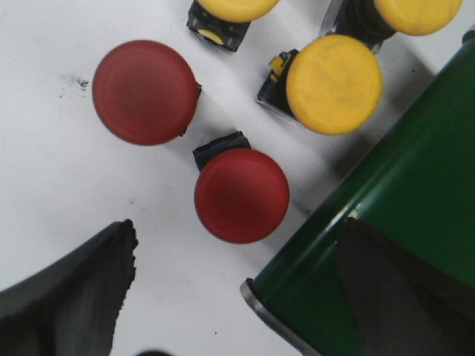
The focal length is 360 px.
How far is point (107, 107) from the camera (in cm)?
13.4
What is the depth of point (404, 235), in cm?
15.9
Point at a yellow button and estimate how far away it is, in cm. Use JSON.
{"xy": [335, 77], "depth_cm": 14.2}
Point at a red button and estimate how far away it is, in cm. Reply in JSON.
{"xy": [144, 84], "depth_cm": 13.4}
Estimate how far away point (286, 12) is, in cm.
21.0
